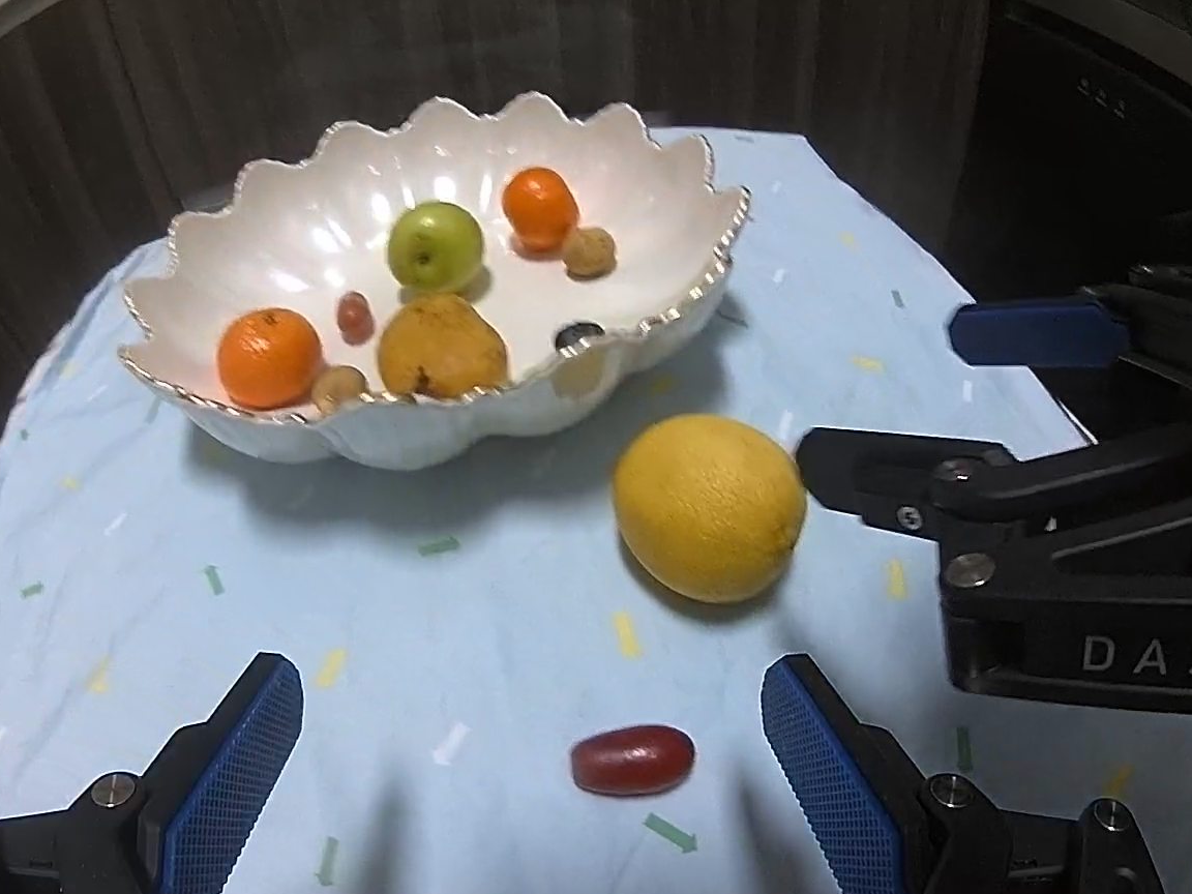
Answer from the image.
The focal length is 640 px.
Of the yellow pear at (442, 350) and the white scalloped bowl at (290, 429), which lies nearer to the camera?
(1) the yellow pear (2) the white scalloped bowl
2
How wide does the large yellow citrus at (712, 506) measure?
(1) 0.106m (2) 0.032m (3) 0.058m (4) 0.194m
3
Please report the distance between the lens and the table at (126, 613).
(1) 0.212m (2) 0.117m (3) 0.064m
1
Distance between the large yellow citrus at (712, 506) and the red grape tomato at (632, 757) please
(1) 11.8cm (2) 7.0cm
2
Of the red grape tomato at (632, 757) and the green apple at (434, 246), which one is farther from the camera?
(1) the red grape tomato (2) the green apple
2
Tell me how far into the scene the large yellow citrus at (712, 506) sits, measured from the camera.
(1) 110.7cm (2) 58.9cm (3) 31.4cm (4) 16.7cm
4
